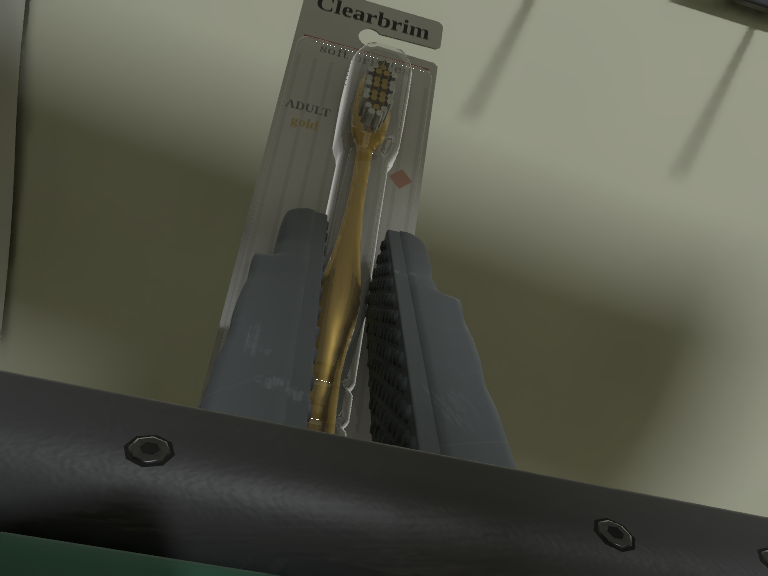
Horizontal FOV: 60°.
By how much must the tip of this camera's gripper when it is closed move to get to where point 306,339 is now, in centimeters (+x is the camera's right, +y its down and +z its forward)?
(-0.3, 1.7, -6.9)

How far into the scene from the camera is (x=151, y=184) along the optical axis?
414 millimetres

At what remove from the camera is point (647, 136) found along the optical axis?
424 millimetres

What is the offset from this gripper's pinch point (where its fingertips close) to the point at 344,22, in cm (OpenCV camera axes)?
(-0.3, -8.4, 4.5)

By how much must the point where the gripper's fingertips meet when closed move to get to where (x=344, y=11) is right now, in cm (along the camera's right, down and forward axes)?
(-0.4, -8.9, 4.7)

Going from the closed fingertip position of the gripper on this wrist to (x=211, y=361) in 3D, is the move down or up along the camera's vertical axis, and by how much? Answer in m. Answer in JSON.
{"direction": "down", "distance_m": 0.027}

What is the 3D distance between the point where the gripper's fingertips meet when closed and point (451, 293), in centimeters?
26.9

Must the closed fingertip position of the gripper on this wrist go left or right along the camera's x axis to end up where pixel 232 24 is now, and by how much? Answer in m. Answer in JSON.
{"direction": "left", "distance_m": 0.078}

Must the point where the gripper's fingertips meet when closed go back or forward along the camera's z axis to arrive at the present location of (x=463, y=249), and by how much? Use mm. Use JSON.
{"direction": "forward", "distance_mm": 254}

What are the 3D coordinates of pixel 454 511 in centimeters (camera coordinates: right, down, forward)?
(0.7, 2.3, 7.0)

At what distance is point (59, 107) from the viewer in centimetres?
39.7

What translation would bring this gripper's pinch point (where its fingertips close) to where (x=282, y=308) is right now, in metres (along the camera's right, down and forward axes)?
(-0.008, 0.011, -0.063)

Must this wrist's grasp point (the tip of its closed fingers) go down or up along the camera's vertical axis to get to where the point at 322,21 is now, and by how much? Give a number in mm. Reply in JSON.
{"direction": "up", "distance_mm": 84}

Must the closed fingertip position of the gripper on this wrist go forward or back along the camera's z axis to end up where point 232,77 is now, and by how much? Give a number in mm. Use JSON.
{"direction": "forward", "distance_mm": 213}

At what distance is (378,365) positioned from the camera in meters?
0.142

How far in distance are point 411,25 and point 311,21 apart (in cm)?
3.6

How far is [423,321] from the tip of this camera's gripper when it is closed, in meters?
0.057

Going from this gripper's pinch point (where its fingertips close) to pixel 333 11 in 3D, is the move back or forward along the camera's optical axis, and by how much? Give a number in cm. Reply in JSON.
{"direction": "forward", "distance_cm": 4.6}
